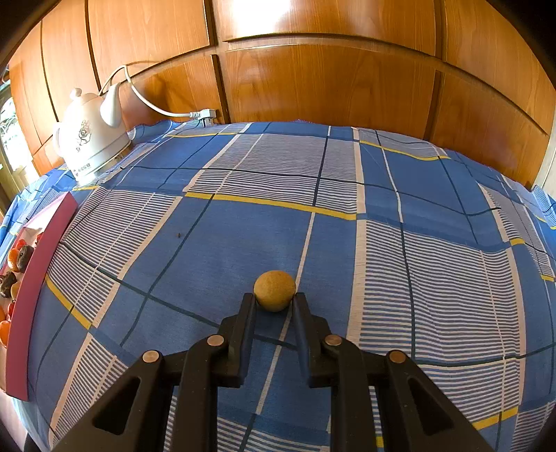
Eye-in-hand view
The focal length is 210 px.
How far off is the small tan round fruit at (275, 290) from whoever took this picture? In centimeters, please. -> 11.4
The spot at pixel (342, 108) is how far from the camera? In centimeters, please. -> 30.0
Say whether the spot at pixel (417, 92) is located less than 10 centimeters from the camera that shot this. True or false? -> false
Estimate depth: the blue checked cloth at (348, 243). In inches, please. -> 5.8
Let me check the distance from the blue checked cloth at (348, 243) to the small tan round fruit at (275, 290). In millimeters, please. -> 68
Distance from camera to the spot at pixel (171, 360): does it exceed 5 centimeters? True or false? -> true
